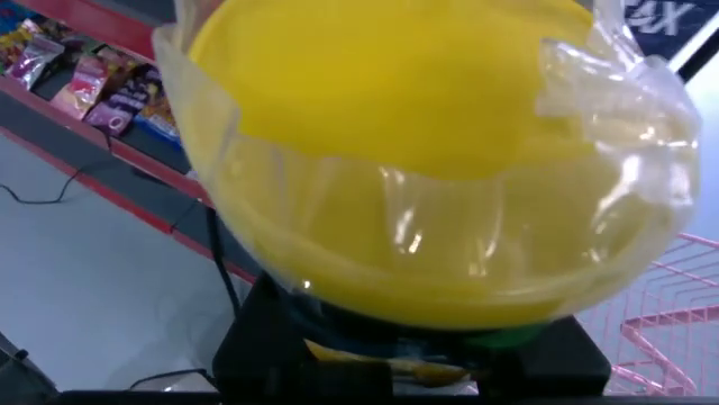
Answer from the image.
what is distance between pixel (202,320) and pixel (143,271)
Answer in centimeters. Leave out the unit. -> 27.6
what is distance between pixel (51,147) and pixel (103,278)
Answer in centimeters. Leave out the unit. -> 52.4
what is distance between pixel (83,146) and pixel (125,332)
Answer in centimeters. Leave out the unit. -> 67.6
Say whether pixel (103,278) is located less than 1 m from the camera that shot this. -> Nope.
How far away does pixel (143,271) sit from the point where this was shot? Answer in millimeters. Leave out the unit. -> 1225
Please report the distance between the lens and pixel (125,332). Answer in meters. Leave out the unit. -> 1.145
